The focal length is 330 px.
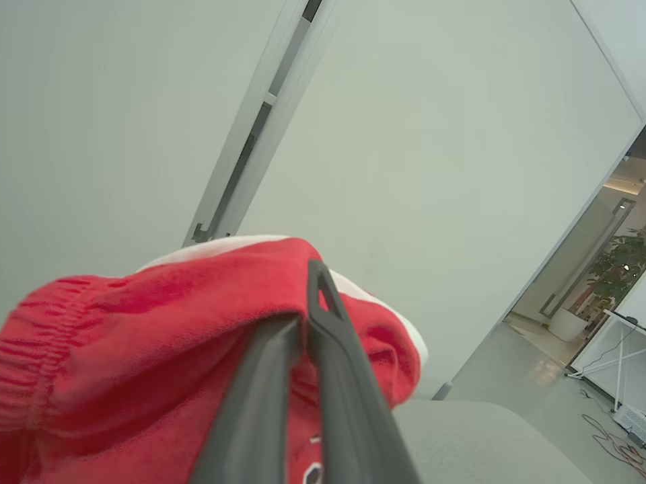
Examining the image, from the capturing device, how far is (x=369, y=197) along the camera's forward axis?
2.290ft

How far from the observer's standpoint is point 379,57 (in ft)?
1.864

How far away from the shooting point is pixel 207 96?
1.670 feet

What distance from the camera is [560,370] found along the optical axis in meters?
3.334

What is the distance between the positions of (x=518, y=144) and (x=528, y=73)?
149mm

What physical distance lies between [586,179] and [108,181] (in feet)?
3.749

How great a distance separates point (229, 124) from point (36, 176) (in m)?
0.309

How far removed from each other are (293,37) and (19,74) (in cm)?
39.6

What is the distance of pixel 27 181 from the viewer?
0.454m

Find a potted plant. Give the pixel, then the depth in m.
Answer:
(618,271), 3.642 m

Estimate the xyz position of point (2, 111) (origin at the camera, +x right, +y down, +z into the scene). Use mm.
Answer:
(-448, -183, 405)

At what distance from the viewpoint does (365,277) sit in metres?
0.790

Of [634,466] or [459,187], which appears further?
[634,466]

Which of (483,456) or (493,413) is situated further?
(493,413)

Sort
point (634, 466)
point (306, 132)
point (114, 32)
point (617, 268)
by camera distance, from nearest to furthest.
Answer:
point (114, 32) < point (306, 132) < point (634, 466) < point (617, 268)

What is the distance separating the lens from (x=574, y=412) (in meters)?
2.495

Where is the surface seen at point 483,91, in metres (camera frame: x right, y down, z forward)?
(0.319, -0.300, 0.681)

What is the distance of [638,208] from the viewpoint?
145.11 inches
